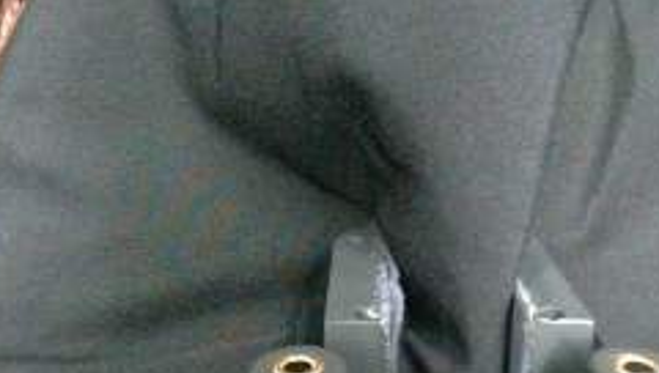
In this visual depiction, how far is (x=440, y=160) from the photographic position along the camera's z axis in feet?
0.28

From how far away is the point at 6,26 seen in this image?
0.17 metres

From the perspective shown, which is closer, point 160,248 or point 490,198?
point 490,198

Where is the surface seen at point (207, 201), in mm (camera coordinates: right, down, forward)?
(-28, 4, 140)

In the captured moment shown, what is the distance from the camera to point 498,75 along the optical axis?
0.273ft

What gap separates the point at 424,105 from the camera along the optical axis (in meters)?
0.09

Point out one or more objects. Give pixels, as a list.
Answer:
- black fabric (347,152)

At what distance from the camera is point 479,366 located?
0.08 metres

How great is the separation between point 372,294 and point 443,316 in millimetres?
11

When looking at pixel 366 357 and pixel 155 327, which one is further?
pixel 155 327

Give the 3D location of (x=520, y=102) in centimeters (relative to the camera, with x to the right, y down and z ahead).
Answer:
(2.7, -1.2, 8.3)

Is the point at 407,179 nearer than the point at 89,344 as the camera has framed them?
Yes

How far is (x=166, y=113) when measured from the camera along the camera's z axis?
14.1 cm

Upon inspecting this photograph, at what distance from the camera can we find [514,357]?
77 mm

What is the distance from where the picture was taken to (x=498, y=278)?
0.08 metres

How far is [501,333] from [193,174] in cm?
8.5

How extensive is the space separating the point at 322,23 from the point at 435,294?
0.04m

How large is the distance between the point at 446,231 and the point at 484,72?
0.076 ft
